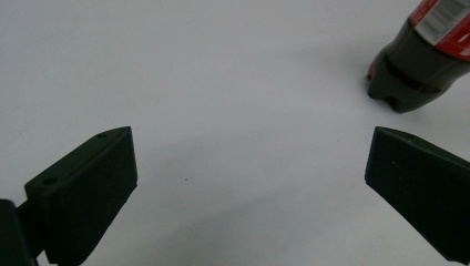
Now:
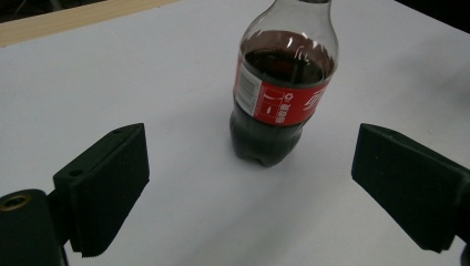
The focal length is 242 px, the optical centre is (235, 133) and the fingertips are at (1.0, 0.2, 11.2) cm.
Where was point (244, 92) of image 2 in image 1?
[438, 16]
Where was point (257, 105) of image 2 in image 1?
[451, 32]
